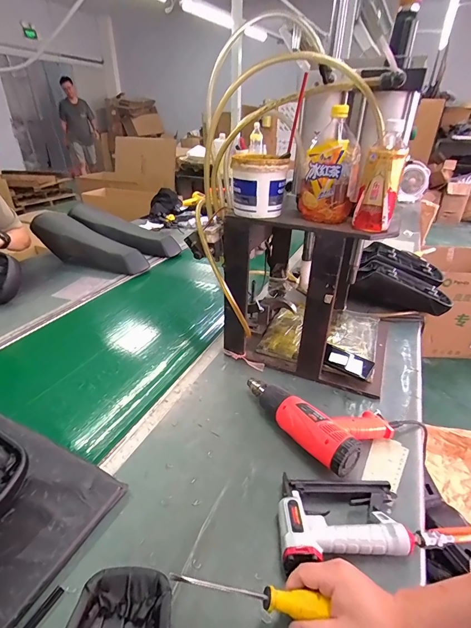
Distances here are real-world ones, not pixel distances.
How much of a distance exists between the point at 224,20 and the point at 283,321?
64.08 inches

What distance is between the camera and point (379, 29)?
5.337ft

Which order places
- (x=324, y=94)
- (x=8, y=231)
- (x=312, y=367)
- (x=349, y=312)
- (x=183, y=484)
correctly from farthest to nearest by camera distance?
(x=8, y=231)
(x=349, y=312)
(x=312, y=367)
(x=324, y=94)
(x=183, y=484)

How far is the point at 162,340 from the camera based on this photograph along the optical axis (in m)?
0.989

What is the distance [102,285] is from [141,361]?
0.512 metres

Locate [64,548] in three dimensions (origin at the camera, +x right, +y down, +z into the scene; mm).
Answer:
(-245, 335, 484)

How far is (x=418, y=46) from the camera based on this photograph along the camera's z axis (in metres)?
2.070

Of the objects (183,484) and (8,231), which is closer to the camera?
(183,484)

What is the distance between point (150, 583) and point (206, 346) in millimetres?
609

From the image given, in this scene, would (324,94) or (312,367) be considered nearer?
(324,94)

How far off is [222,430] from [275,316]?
0.473 meters

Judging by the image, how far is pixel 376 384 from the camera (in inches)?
31.69

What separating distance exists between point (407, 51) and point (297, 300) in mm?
702

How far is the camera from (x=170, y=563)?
482 millimetres

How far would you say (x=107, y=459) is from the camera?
63.4 cm

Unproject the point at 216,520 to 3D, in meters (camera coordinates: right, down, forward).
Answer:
(-0.030, 0.328, 0.538)

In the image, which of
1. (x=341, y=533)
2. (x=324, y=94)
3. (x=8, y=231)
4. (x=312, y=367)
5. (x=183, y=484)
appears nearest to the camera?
(x=341, y=533)

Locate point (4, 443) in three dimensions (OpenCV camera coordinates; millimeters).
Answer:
(-374, 210, 548)

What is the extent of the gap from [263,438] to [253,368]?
21.7 centimetres

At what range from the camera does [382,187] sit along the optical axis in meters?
0.588

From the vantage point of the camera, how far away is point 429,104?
228.8 centimetres

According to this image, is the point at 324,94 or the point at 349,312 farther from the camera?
the point at 349,312

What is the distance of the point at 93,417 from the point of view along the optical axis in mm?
735
